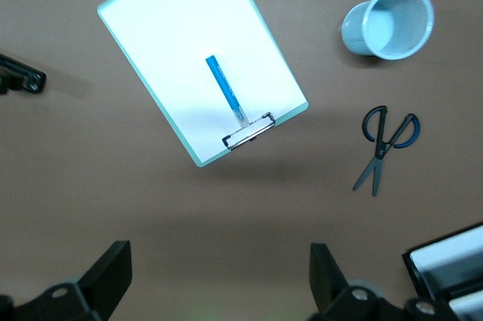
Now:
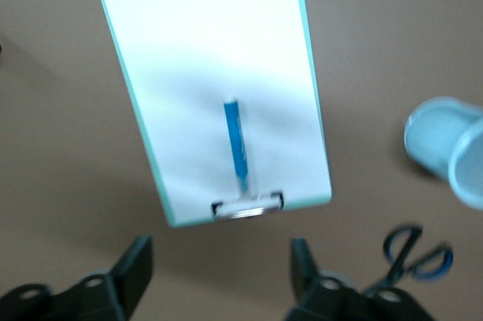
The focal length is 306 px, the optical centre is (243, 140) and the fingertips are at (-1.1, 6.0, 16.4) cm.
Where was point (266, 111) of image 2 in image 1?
[237, 56]
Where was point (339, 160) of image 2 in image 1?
[303, 74]
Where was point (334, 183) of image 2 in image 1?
[306, 92]
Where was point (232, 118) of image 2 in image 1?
[214, 67]
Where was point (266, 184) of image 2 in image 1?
[256, 111]
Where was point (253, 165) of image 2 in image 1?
[242, 98]
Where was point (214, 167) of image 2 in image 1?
[215, 111]
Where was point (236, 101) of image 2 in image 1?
[213, 55]
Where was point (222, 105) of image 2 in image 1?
[204, 61]
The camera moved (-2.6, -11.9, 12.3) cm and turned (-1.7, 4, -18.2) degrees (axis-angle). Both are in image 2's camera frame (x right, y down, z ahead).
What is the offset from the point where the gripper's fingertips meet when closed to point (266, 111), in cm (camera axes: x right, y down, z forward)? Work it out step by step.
Same point in image 1: (237, 56)
Lens distortion: small
With the camera's turn undone = (237, 56) rotated by (1.7, -4, 18.2) degrees = (244, 45)
Parallax in y = 45 − 111 = -66 px
Pixels from centre = 45 − 140 = -95 px
Depth = (focal length × move down − pixels from centre × move ahead) / parallax = (306 × (-11.9) − (-95) × 12.3) / (-66) = (-3641.4 − (-1168.5)) / (-66) = -2472.9 / (-66) = 37.5 cm
Right of the camera = (x − centre x) × depth / focal length = (266 − 243) × 37.5 / 306 = 2.8 cm
Down from the camera = (y − centre y) × depth / focal length = (111 − 140) × 37.5 / 306 = -3.6 cm
Offset = (right, down, depth) − fingertips = (2.8, -3.6, 37.5) − (-1.1, 6.0, 16.4) = (3.9, -9.6, 21.1) cm
Between the fingers? no
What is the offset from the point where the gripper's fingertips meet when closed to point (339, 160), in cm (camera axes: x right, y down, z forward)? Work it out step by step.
Same point in image 1: (303, 74)
Lens distortion: small
With the camera's turn undone = (303, 74) rotated by (1.7, -4, 18.2) degrees = (301, 84)
Parallax in y = 84 − 160 = -76 px
Pixels from centre = 84 − 140 = -56 px
Depth = (focal length × move down − pixels from centre × move ahead) / parallax = (306 × (-11.9) − (-56) × 12.3) / (-76) = (-3641.4 − (-688.8)) / (-76) = -2952.6 / (-76) = 38.9 cm
Right of the camera = (x − centre x) × depth / focal length = (339 − 243) × 38.9 / 306 = 12.2 cm
Down from the camera = (y − centre y) × depth / focal length = (160 − 140) × 38.9 / 306 = 2.5 cm
Offset = (right, down, depth) − fingertips = (12.2, 2.5, 38.9) − (-1.1, 6.0, 16.4) = (13.3, -3.5, 22.5) cm
Between the fingers? no
